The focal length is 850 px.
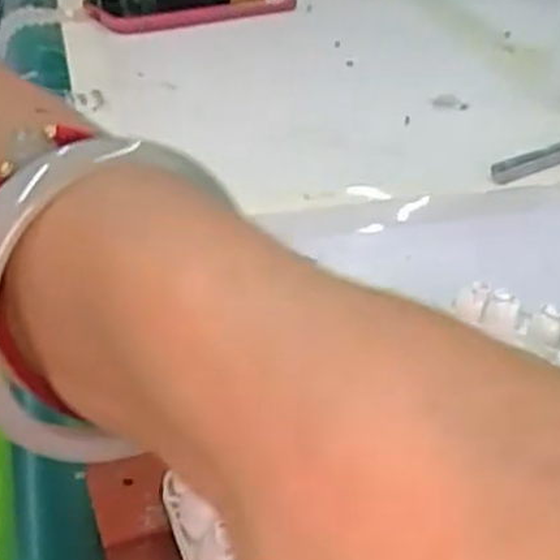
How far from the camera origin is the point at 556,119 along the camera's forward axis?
1.797 feet

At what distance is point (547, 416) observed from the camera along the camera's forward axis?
98 millimetres

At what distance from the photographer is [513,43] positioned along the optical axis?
68.3 cm

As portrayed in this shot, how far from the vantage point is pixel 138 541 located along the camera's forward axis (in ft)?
0.75

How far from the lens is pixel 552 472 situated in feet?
0.30

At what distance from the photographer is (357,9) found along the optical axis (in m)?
0.80

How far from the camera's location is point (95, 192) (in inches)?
5.66

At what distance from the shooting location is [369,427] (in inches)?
3.78

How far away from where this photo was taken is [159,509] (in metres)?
0.24
